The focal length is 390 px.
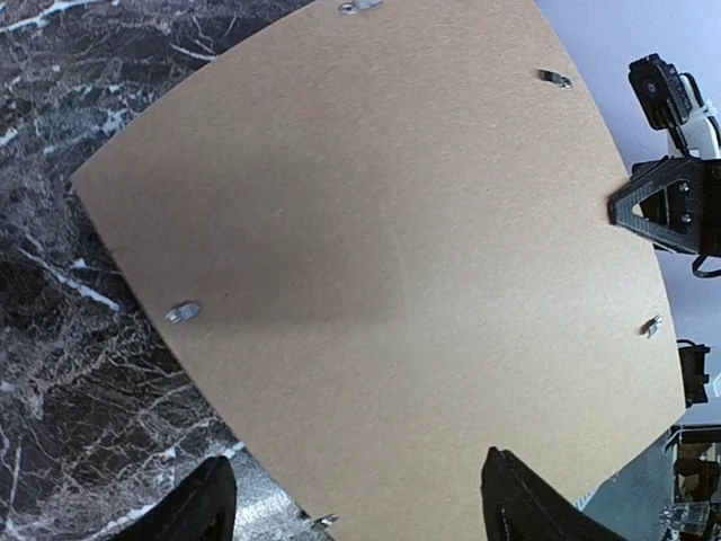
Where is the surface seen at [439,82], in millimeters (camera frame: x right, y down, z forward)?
(46, -98, 180)

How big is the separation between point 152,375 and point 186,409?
0.103 feet

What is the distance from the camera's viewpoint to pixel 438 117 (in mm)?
184

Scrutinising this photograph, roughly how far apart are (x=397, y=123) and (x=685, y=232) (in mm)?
203

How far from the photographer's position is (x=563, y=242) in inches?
7.76

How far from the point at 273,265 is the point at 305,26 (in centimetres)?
12.7

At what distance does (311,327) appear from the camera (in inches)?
7.86

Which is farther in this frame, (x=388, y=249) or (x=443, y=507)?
(x=443, y=507)

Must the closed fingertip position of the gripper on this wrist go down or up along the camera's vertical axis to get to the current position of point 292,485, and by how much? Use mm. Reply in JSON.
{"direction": "down", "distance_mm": 77}

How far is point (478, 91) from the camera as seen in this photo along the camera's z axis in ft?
0.597

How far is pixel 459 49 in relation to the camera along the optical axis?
177 mm

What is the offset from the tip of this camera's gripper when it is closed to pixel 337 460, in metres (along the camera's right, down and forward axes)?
(-0.010, 0.058, 0.119)

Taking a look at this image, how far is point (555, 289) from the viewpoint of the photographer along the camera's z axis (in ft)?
0.658

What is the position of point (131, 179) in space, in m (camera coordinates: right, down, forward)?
(-0.120, -0.051, 0.185)

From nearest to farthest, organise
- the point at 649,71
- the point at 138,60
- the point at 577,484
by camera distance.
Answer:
the point at 649,71 < the point at 577,484 < the point at 138,60

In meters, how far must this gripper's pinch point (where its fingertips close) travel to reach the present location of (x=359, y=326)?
0.110

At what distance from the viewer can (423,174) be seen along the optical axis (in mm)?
188

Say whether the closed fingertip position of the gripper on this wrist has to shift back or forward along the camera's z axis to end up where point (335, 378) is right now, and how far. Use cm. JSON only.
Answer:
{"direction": "forward", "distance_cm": 11.2}

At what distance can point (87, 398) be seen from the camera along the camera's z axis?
199 millimetres

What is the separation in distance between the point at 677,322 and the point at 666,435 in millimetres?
247

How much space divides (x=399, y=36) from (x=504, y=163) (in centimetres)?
8.7

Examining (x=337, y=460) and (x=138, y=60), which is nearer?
(x=337, y=460)

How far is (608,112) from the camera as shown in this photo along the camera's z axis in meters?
0.581

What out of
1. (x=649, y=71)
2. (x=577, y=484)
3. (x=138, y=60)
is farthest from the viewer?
(x=138, y=60)

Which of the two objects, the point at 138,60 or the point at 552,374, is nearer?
the point at 552,374

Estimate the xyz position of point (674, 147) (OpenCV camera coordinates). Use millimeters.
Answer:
(240, -93, 206)

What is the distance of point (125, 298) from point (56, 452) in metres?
0.116
